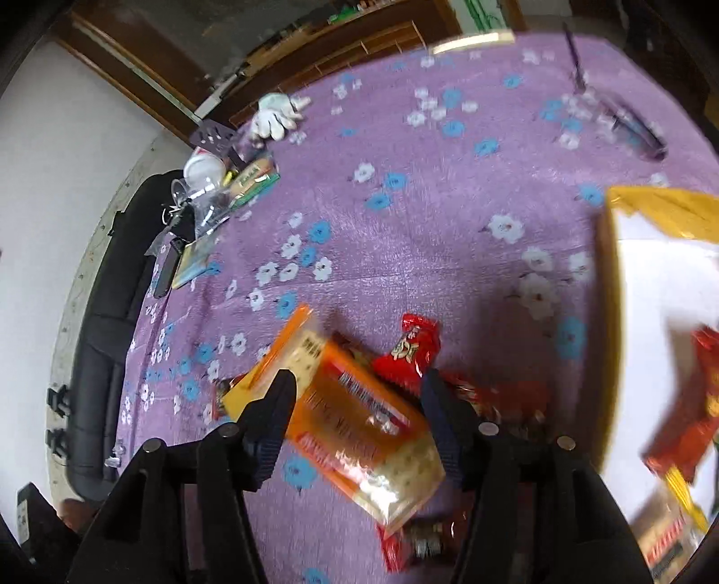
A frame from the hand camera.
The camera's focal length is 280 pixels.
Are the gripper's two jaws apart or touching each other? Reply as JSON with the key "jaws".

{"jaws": "apart"}

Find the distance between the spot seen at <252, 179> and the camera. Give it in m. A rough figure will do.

0.34 meters.

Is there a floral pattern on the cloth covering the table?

Yes, it has flowers.

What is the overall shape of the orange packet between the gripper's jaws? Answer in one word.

Rectangular

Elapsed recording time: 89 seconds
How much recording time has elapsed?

The elapsed recording time is 89 seconds.

